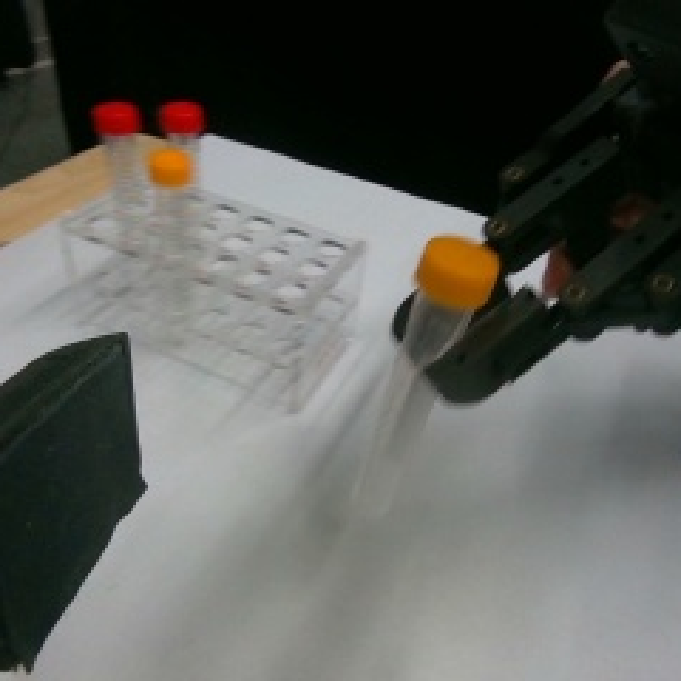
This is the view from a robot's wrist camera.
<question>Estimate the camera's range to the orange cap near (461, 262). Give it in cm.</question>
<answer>16.6 cm from the camera.</answer>
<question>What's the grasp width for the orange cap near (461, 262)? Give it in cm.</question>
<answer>It's about 2.1 cm across.</answer>
